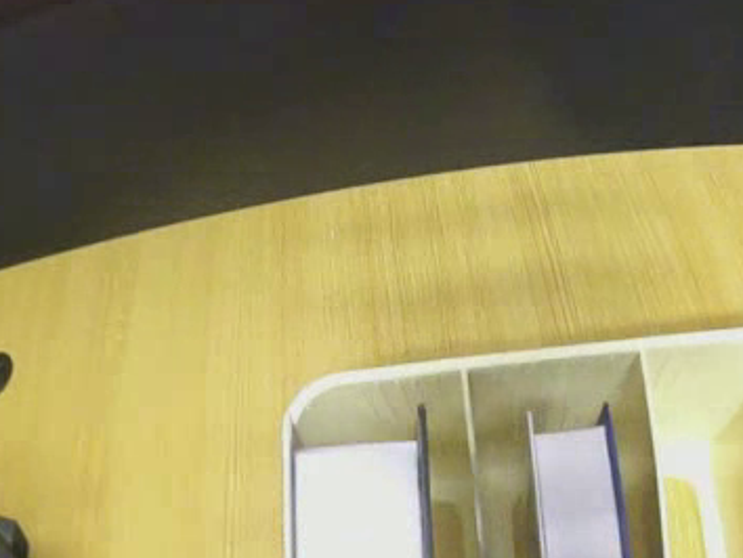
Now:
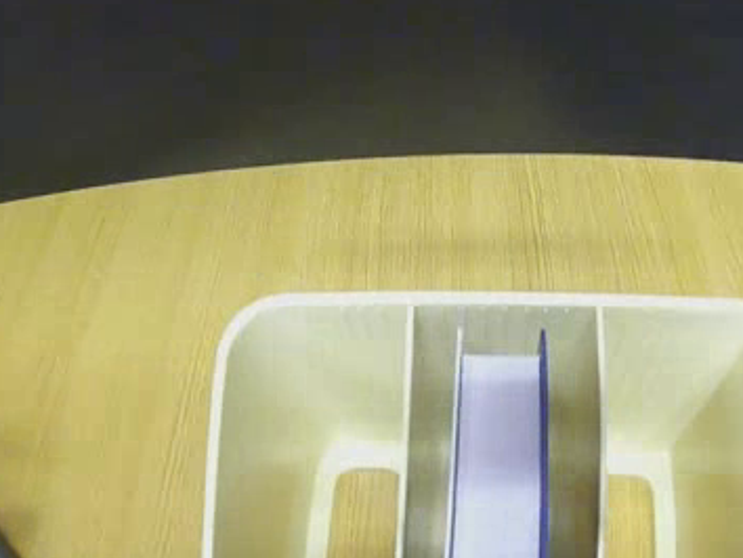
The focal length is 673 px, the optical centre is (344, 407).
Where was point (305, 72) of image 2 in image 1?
[296, 112]
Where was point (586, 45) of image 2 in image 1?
[574, 55]
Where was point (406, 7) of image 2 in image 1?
[391, 39]
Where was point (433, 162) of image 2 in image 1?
[433, 182]
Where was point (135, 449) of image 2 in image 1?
[193, 508]
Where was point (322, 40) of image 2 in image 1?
[310, 80]
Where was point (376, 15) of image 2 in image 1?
[362, 50]
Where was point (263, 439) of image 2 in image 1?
hidden
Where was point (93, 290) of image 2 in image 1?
[116, 350]
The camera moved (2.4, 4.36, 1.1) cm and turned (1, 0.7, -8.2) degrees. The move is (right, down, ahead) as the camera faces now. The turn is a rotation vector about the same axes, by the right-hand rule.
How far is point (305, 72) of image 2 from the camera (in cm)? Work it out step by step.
In image 1: (296, 112)
Lens distortion: too large to triangulate
Depth by eye ≈ 46.4 cm
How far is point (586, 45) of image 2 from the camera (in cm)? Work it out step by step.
In image 1: (574, 55)
Lens distortion: too large to triangulate
Depth by eye ≈ 39.7 cm
